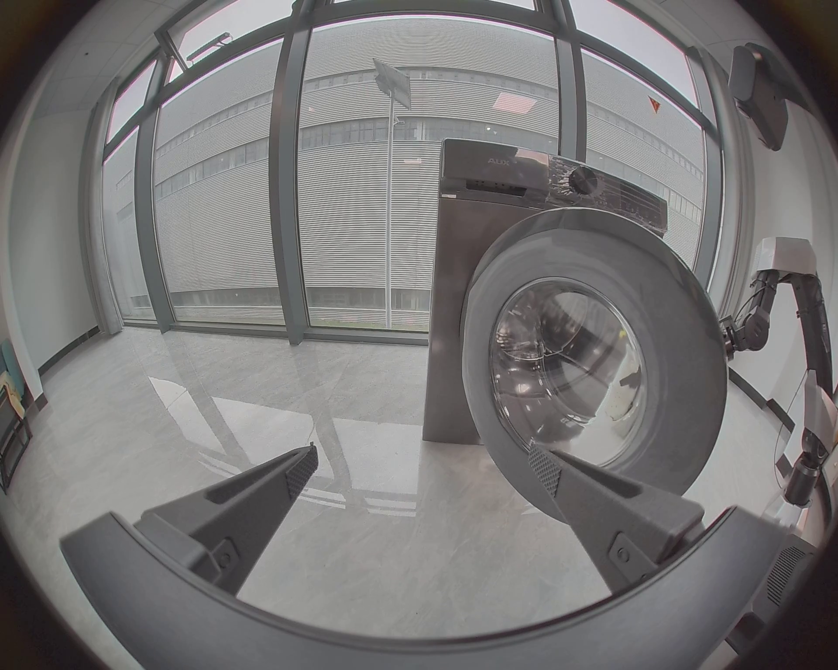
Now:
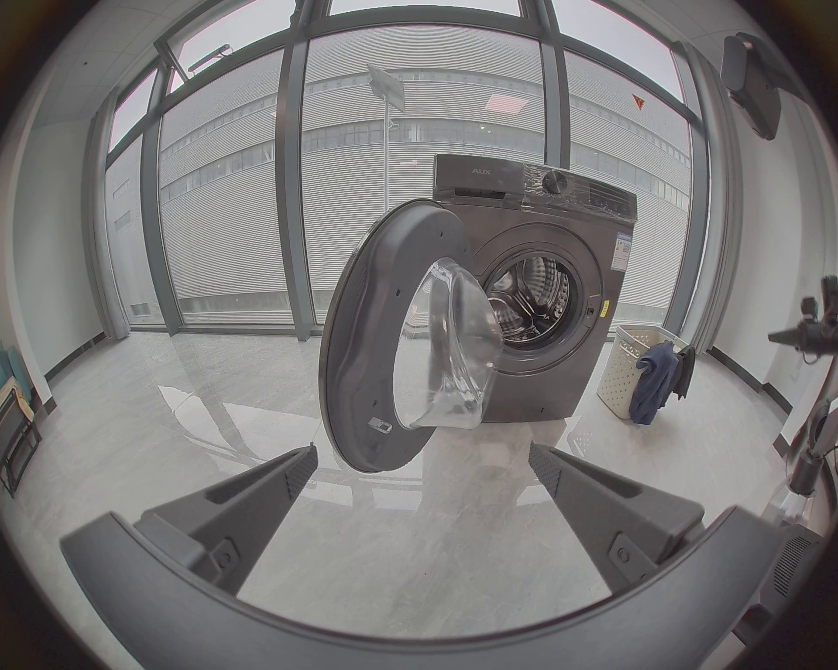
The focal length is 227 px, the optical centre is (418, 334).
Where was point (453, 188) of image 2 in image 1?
[464, 180]
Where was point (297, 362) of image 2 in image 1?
[287, 368]
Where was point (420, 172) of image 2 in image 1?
[425, 171]
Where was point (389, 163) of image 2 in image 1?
[393, 157]
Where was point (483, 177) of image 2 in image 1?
[501, 169]
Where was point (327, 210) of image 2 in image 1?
[326, 208]
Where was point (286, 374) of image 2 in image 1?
[276, 381]
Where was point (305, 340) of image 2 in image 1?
[297, 344]
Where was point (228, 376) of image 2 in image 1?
[215, 380]
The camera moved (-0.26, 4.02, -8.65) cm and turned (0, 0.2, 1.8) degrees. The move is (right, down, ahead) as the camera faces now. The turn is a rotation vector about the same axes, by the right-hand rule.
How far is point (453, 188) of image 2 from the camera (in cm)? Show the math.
Match in image 1: (464, 180)
Lens distortion: too large to triangulate
Depth ≈ 46.1 cm
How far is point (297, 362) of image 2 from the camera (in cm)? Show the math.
Match in image 1: (287, 368)
Lens distortion: too large to triangulate
Depth ≈ 113.9 cm
